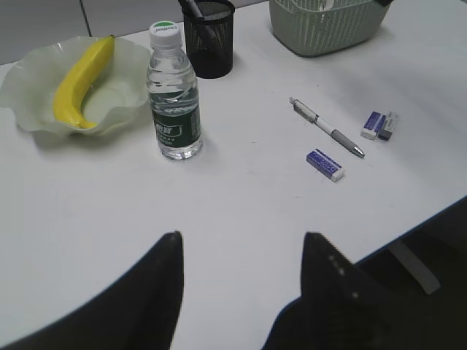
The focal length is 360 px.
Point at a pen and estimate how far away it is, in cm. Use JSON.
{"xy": [300, 109], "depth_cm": 54.5}
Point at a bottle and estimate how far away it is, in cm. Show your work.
Location: (172, 85)
Edges: (149, 94), (196, 86)
Size in pixels = √((196 - 149)² + (94 - 86)²) = 48 px
Actual size ≈ 5.4 cm
Distance from the camera = focal length · actual size / size in pixels = 360 · 5.4 / 48 = 40.5 cm
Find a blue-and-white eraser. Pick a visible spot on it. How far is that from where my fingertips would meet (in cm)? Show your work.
Where the fingertips would meet: pixel (241, 267), depth ≈ 12.0 cm
Blue-and-white eraser: pixel (317, 158), depth ≈ 46.7 cm
Forward = object depth - fingertip depth = 46.7 - 12.0 = 34.7 cm
Right of the fingertips ≈ 10.6 cm
Down from the fingertips ≈ -3.9 cm
Total distance = √(forward² + right² + down²) = √(34.7² + 10.6² + (-3.9)²) = 36.5 cm
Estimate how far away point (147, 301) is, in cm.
7.9
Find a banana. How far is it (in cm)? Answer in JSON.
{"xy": [68, 96], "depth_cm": 50.5}
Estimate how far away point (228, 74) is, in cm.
60.9
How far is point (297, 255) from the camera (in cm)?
38.8
